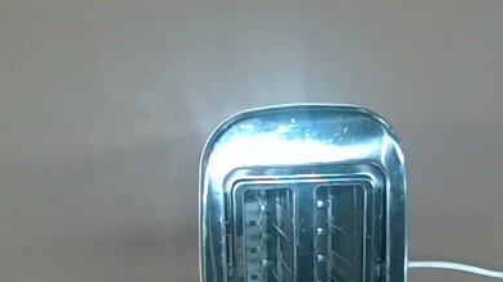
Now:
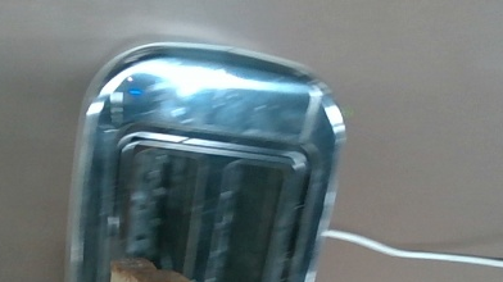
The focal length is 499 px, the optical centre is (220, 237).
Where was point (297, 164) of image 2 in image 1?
[373, 180]
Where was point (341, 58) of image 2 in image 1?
[406, 108]
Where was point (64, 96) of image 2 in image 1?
[181, 181]
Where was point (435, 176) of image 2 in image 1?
out of view
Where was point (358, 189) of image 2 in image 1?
[450, 219]
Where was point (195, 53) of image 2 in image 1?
[275, 109]
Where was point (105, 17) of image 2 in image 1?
[205, 115]
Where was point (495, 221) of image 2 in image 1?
out of view
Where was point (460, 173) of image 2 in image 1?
out of view
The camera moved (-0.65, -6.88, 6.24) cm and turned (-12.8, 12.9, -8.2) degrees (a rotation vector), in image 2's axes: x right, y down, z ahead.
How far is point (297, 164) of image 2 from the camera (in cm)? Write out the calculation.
Match in image 1: (373, 180)
Lens distortion: small
With the camera's turn undone = (373, 180) rotated by (12.8, -12.9, 8.2) degrees = (275, 82)
Disparity in y = 82 − 164 = -82 px
Pixels from centre = 82 − 237 = -155 px
Depth = (focal length × move down − pixels from centre × move ahead) ÷ disparity = (499 × (-6.88) − (-155) × 6.24) ÷ (-82) = (-3433.12 − (-967.2)) ÷ (-82) = -2465.92 ÷ (-82) = 30.1 cm
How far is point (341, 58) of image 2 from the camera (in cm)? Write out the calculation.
Match in image 1: (406, 108)
Lens distortion: small
With the camera's turn undone = (406, 108) rotated by (12.8, -12.9, 8.2) degrees = (320, 14)
Disparity in y = 14 − 58 = -44 px
Pixels from centre = 14 − 237 = -223 px
Depth = (focal length × move down − pixels from centre × move ahead) ÷ disparity = (499 × (-6.88) − (-223) × 6.24) ÷ (-44) = (-3433.12 − (-1391.52)) ÷ (-44) = -2041.6 ÷ (-44) = 46.4 cm
